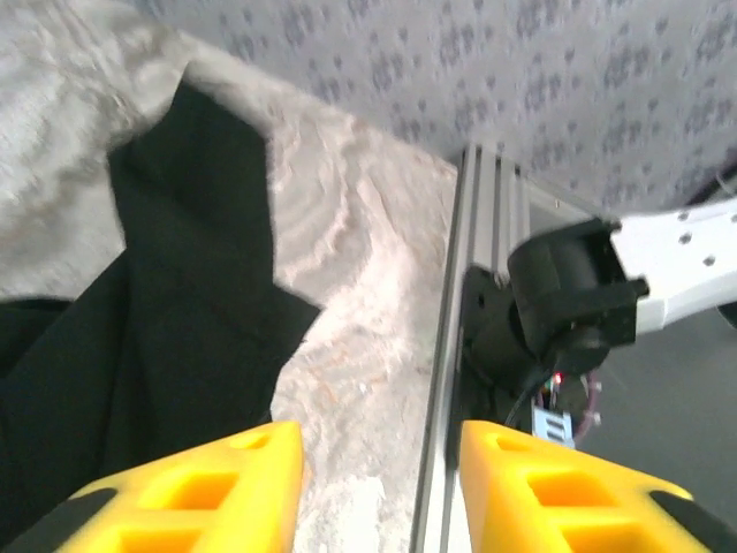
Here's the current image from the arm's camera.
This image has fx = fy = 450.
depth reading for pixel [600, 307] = 26.2 centimeters.
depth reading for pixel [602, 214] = 61.5 centimeters.
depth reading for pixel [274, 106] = 47.3 centimeters.
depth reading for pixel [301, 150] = 45.1 centimeters.
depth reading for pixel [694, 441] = 44.0 centimeters.
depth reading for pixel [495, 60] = 50.9 centimeters.
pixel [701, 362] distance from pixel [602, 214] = 21.8 centimeters.
